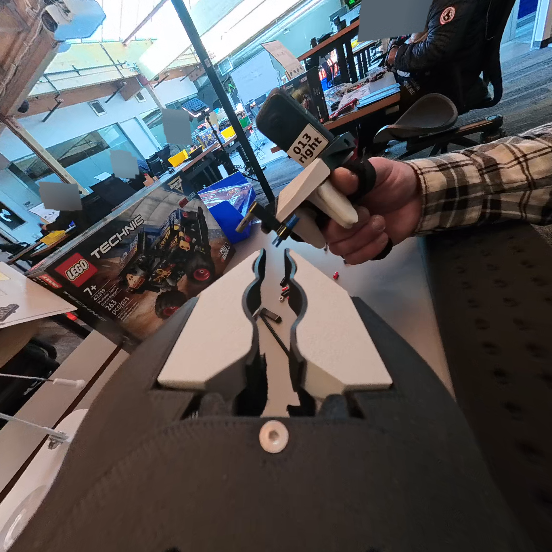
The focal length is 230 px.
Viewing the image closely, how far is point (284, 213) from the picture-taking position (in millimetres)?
151

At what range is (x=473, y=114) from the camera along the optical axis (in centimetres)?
207.0

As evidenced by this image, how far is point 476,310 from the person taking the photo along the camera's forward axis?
19.6 centimetres

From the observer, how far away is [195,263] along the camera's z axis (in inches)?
16.31

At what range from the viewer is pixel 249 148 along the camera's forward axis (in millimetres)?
1411

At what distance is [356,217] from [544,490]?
18.7 centimetres

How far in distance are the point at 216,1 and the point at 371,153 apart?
16.659 feet

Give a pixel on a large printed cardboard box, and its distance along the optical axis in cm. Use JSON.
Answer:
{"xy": [134, 268], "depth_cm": 32.4}

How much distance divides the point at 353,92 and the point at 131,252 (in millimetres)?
2048

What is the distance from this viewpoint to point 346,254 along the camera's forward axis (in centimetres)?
25.0

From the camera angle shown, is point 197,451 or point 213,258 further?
point 213,258

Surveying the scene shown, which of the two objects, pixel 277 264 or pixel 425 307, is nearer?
pixel 425 307

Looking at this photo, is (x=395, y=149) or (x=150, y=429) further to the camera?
(x=395, y=149)

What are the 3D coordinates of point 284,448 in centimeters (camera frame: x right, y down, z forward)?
(0.2, 3.6, 4.8)

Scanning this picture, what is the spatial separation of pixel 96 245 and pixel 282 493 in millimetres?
343

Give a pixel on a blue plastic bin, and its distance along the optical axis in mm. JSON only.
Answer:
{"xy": [230, 209], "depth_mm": 489}

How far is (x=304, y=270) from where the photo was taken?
11.2 cm

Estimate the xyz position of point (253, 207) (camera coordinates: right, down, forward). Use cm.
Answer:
(-1.5, -4.4, 15.0)

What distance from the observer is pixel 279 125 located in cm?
24.8

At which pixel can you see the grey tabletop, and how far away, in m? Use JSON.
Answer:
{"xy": [388, 298], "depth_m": 0.265}
